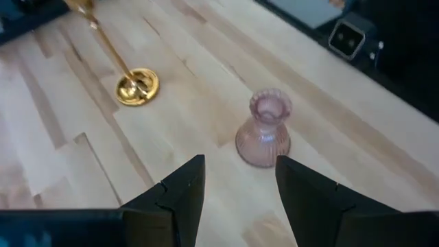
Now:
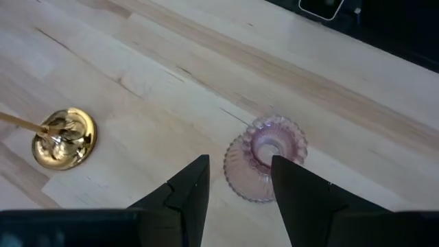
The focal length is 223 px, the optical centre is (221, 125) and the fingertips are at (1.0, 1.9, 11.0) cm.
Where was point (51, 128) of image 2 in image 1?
[134, 75]
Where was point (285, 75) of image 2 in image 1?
[302, 87]
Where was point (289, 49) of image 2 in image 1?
[310, 70]
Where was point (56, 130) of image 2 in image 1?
[136, 78]
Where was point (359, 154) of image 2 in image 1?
[343, 158]
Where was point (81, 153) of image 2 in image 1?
[143, 99]
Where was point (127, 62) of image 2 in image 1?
[193, 51]
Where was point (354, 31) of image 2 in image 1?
[369, 71]
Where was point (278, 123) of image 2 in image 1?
[276, 95]
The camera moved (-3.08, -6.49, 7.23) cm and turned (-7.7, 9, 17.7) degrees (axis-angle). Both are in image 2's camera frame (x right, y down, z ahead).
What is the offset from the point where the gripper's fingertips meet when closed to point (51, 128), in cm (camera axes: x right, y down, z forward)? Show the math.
Same point in image 1: (134, 75)
Lens distortion: small
With the camera's turn undone = (134, 75) rotated by (7.7, -9, -17.7) degrees = (69, 76)
Shift in y = 76 - 128 = -52 px
Pixels from centre = 76 - 125 = -49 px
Depth = (focal length × move down - pixels from centre × move ahead) / shift = (223 × (-6.49) - (-49) × 7.23) / (-52) = (-1447.27 - (-354.27)) / (-52) = -1093 / (-52) = 21.0 cm
Right of the camera ≈ -16.2 cm
Down from the camera ≈ 0.3 cm
Offset = (right, down, depth) - fingertips = (-16.2, 0.3, 21.0) - (1.0, 1.9, 11.0) = (-17.2, -1.6, 10.0) cm
Between the fingers? no
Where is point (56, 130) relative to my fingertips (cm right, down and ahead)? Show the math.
Same point in image 1: (136, 78)
Lens distortion: small
With the camera's turn undone = (136, 78) rotated by (7.7, -9, -17.7) degrees = (73, 78)
Shift in y = 78 - 130 = -52 px
Pixels from centre = 78 - 125 = -47 px
Depth = (focal length × move down - pixels from centre × move ahead) / shift = (223 × (-6.49) - (-47) × 7.23) / (-52) = (-1447.27 - (-339.81)) / (-52) = -1107.46 / (-52) = 21.3 cm
Right of the camera ≈ -16.0 cm
Down from the camera ≈ 0.4 cm
Offset = (right, down, depth) - fingertips = (-16.0, 0.4, 21.3) - (1.0, 1.9, 11.0) = (-17.0, -1.5, 10.3) cm
Between the fingers? no
